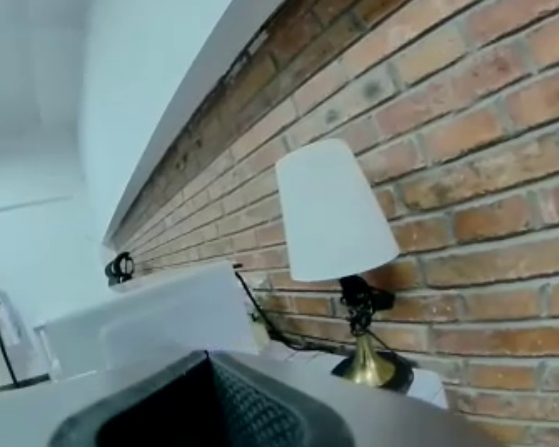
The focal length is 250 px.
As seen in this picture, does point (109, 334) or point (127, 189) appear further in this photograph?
point (127, 189)

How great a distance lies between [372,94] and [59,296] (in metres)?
3.107

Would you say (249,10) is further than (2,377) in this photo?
No

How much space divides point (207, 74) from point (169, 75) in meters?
0.109

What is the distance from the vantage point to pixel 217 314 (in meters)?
0.382

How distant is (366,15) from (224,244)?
0.680m

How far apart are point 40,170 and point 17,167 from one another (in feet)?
1.001

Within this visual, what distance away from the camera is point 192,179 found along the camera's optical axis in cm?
85.0

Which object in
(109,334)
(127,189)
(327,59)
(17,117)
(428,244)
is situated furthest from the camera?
(17,117)

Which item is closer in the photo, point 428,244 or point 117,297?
point 117,297

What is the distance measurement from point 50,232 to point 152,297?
2900mm

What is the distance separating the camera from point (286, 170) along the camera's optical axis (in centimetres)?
36.5

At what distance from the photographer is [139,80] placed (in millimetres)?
685

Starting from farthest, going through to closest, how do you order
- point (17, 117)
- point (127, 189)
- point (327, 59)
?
point (17, 117)
point (127, 189)
point (327, 59)

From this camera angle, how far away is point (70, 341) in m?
0.229

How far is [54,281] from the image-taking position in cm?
197.1

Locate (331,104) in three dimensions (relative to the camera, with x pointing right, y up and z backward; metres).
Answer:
(0.100, 0.214, -0.448)

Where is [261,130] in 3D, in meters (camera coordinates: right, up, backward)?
(-0.037, 0.217, -0.578)

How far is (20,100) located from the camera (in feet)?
5.206

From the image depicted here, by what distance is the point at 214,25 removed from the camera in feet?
1.293

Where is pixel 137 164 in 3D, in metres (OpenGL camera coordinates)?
(-0.540, 0.240, -0.861)

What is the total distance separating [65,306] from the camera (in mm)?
1995

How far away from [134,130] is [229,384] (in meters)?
0.980
